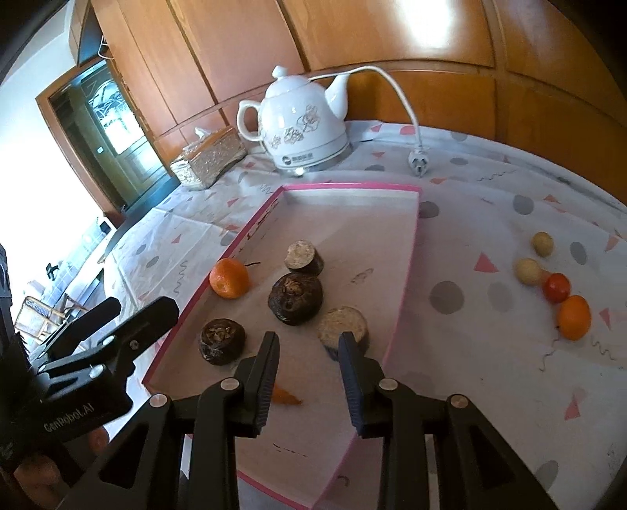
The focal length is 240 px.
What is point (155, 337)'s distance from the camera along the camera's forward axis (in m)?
0.10

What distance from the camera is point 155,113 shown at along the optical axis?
0.82m

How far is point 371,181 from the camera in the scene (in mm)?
282

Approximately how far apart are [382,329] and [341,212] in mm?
159

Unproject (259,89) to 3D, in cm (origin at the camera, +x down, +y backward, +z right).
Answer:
(-48.1, -48.8, -12.5)

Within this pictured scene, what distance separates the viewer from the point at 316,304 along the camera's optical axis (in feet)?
0.63

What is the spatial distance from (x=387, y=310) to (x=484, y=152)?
0.33 metres

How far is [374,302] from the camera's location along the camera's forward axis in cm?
19.4

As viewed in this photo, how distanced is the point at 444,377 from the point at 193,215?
485 mm

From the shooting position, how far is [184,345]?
0.21 metres

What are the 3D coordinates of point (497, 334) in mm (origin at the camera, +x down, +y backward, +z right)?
(49, -143, 151)

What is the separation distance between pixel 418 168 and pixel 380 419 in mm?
338

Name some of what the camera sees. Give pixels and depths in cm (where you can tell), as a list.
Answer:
- white electric kettle [302,126]: 32.6 cm
- red tomato [557,287]
- small carrot [286,396]: 16.2 cm
- pink-rimmed tray [408,275]
- small orange [574,317]

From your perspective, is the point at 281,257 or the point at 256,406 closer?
the point at 256,406

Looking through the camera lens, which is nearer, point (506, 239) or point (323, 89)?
point (506, 239)

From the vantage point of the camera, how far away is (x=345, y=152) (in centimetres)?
38.8

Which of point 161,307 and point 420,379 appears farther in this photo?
point 420,379

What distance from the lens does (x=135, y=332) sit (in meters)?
0.09
